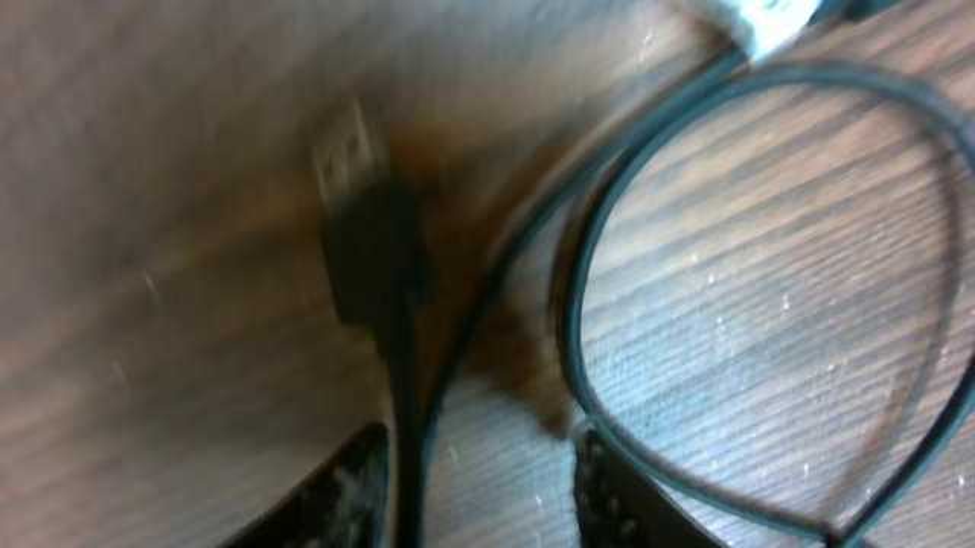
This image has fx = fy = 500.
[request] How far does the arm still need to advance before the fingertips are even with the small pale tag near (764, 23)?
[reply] ~1.6 cm
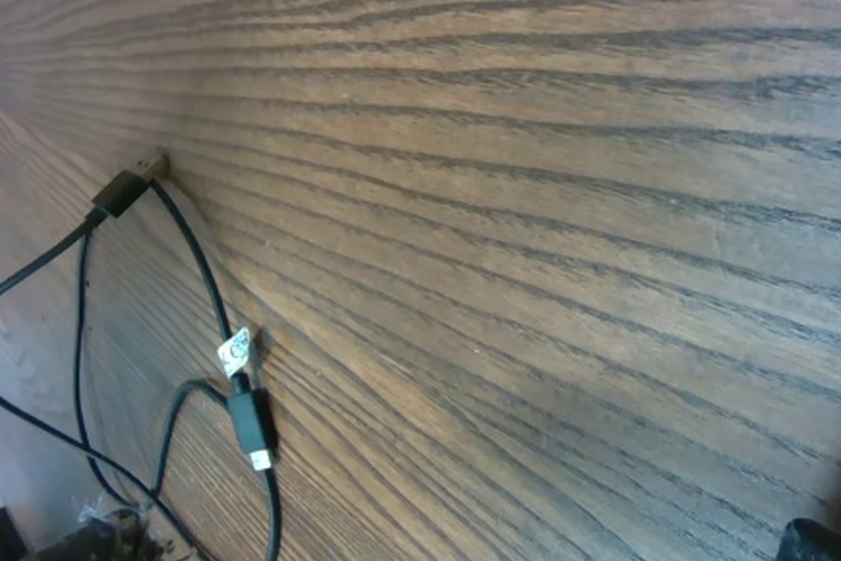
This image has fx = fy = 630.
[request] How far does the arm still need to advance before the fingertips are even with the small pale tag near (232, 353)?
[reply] ~11.7 cm
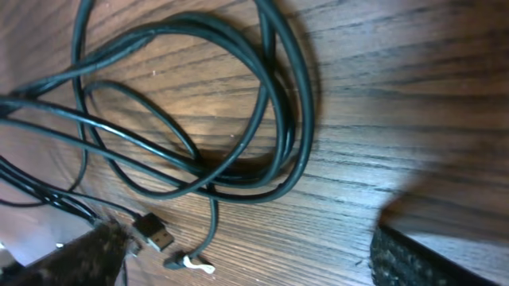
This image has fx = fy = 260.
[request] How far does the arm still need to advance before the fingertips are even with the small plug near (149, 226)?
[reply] ~6.2 cm
